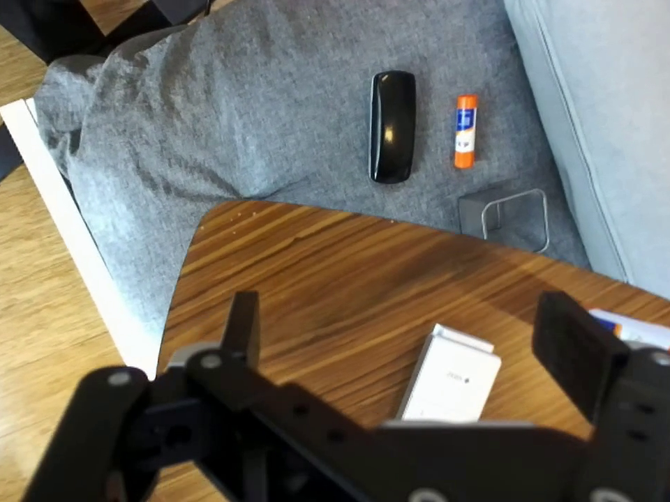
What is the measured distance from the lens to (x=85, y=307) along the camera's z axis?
44.75 inches

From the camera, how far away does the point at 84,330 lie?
1.141 metres

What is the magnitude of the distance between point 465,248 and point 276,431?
0.237 metres

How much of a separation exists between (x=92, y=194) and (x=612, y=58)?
70.9cm

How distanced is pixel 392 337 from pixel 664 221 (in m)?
0.551

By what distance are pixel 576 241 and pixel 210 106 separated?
60.3cm

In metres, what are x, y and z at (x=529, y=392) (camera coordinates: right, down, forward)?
(0.118, 0.086, 0.319)

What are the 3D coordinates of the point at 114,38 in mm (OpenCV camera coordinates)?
(-430, -414, 975)

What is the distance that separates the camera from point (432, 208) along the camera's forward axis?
0.804 m

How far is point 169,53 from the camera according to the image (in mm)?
775

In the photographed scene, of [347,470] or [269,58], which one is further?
[269,58]

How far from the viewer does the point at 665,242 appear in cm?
69.1

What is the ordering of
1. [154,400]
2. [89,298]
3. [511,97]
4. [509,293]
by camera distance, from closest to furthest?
1. [154,400]
2. [509,293]
3. [511,97]
4. [89,298]

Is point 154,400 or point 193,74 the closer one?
point 154,400

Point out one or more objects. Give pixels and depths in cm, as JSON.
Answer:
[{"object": "black case", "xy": [393, 125], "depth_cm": 73.7}, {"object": "remote control", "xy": [456, 379], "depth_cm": 29.2}]

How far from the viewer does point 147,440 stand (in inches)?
4.21

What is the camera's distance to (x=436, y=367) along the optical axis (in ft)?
0.953

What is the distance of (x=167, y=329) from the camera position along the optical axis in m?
0.276
